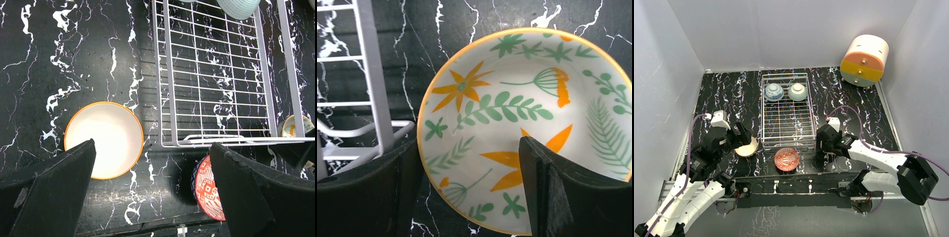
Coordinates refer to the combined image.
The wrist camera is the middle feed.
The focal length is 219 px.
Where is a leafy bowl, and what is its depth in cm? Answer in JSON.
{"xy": [529, 91], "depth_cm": 15.3}
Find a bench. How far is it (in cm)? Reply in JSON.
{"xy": [490, 14], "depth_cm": 15.3}
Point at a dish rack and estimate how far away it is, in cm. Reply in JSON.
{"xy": [367, 63], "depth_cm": 10.9}
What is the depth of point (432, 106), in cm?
12.8
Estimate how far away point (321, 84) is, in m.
0.176
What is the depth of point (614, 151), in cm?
13.0
